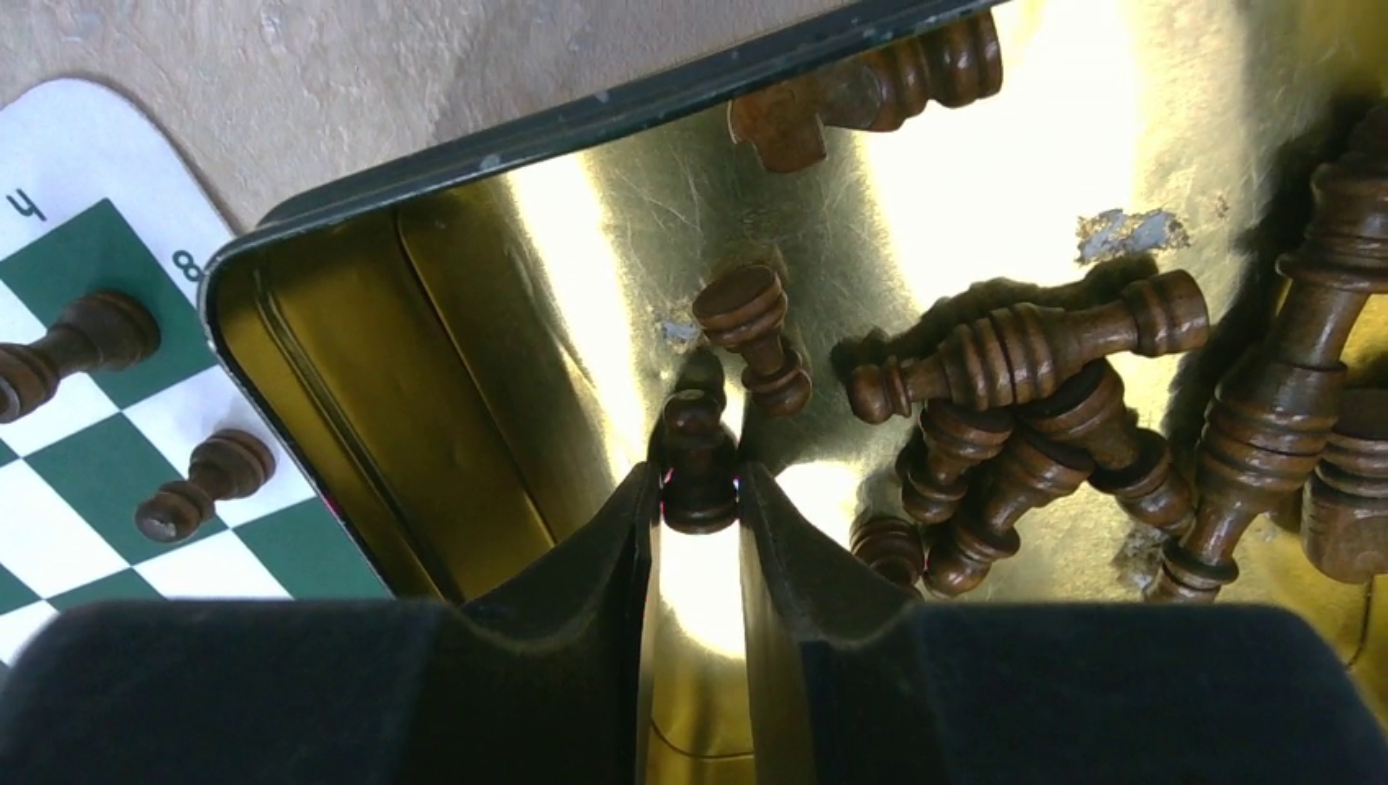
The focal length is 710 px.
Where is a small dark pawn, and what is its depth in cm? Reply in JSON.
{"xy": [739, 303], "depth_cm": 11.9}
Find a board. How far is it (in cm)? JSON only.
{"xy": [113, 224], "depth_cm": 14.1}
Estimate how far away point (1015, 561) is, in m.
0.158
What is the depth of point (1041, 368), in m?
0.118
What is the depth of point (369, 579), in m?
0.182
